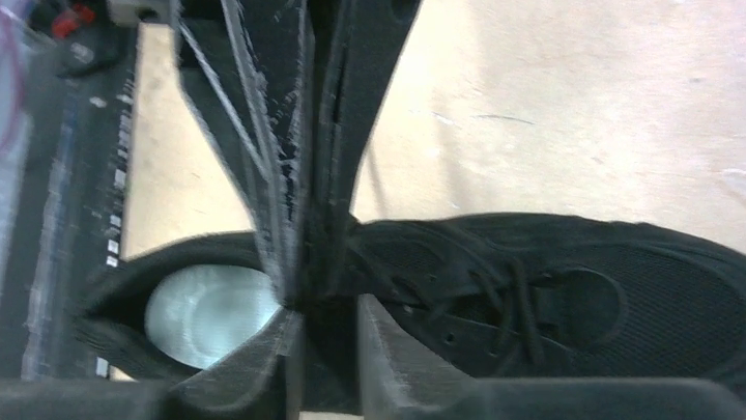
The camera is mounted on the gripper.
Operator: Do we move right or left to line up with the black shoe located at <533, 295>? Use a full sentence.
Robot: Measured against the claw, the black shoe located at <533, 295> lies right.
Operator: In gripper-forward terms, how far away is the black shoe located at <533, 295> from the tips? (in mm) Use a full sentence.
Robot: Only counting the approach direction, the black shoe located at <533, 295> is forward of the fingertip plane by 7 mm.
